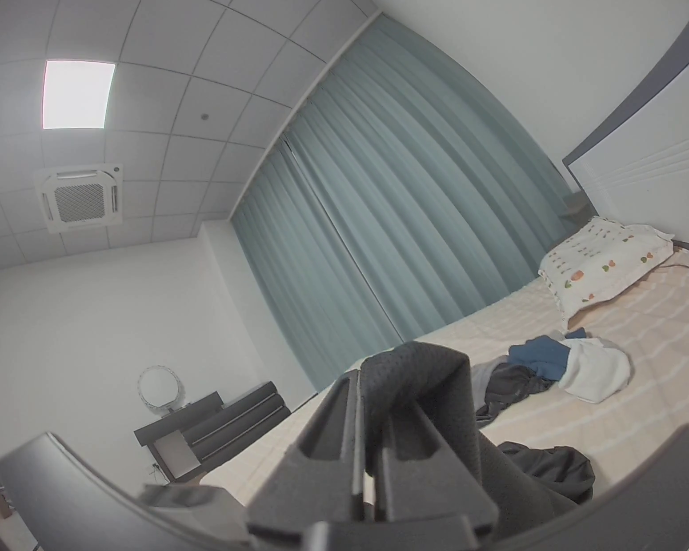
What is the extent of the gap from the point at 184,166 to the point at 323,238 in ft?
5.642

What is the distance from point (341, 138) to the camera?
6.214ft

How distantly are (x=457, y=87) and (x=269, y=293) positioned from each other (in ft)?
9.975

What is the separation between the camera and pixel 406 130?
153.9 cm

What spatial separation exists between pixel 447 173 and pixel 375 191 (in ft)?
2.014

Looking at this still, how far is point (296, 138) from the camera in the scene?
2218mm

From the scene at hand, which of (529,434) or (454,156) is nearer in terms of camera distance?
(529,434)

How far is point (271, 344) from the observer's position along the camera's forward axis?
290.5 cm

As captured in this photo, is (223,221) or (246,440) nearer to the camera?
(246,440)

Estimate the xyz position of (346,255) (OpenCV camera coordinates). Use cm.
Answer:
(1.8, -18.8, 214.8)

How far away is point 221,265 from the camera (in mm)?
2953

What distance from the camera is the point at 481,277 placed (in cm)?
148.4

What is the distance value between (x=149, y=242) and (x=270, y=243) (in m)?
1.828

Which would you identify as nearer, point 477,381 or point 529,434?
point 529,434

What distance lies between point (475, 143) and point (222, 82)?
2100mm

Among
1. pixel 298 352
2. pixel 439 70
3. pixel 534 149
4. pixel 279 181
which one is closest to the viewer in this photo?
pixel 534 149

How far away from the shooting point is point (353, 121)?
178.5 centimetres

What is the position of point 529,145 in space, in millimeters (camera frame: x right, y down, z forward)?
(1204, -829, 1077)

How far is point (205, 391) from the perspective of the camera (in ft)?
7.873

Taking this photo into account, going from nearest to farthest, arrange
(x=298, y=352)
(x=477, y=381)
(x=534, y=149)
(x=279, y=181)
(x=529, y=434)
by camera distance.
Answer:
(x=529, y=434), (x=477, y=381), (x=534, y=149), (x=279, y=181), (x=298, y=352)

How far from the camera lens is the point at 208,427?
6.455 ft

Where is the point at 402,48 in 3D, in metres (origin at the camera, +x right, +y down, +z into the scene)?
(0.454, -1.873, 1.332)

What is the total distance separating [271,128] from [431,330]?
2.622 metres
